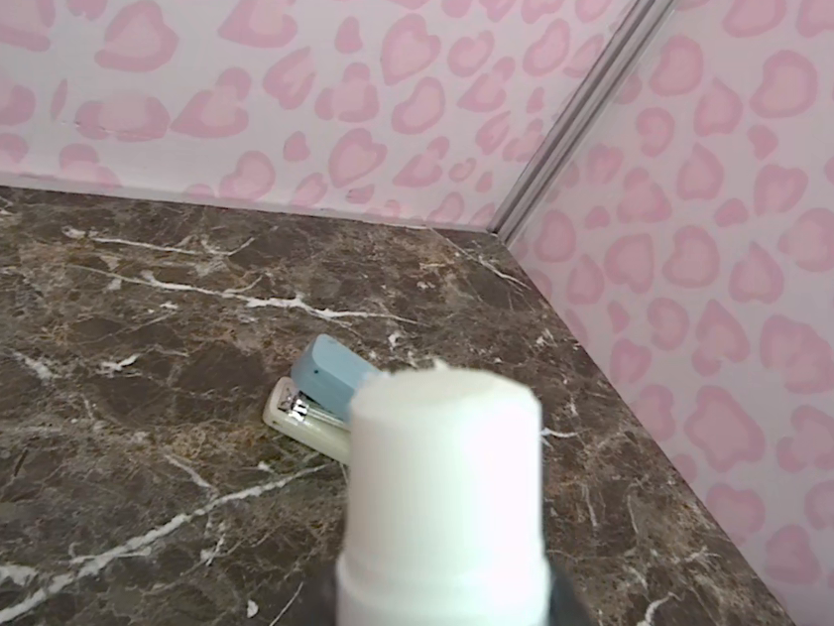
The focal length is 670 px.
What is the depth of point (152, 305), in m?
0.505
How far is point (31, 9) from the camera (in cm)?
48.9
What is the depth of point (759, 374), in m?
0.737
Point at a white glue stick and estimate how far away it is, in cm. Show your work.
Location: (438, 565)
Edge pixels: (338, 591), (549, 594)
Apparent size = sqrt((549 - 338)**2 + (594 - 591)**2) = 211 px
Real size ~ 2.4 cm
Depth = focal length * real size / apparent size = 670 * 2.4 / 211 = 7.6 cm
